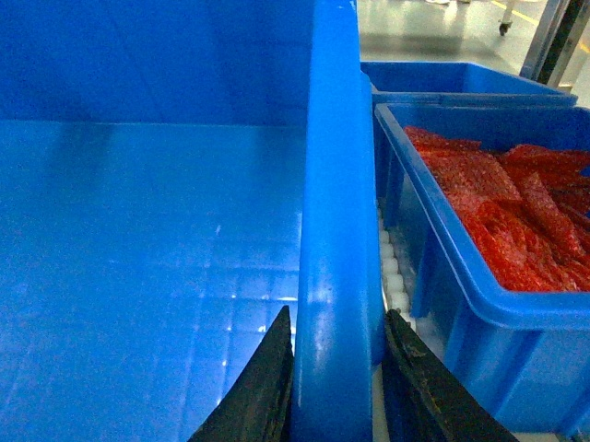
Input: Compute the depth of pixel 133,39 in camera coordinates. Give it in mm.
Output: Approximately 228 mm
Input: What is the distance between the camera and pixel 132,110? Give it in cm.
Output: Approximately 29.6 cm
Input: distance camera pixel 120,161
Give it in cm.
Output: Approximately 29.9 cm
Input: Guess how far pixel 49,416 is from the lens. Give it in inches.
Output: Approximately 8.5 in
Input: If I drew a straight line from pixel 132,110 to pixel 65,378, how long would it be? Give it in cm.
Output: Approximately 19.9 cm
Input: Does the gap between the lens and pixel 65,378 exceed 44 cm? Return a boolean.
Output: False
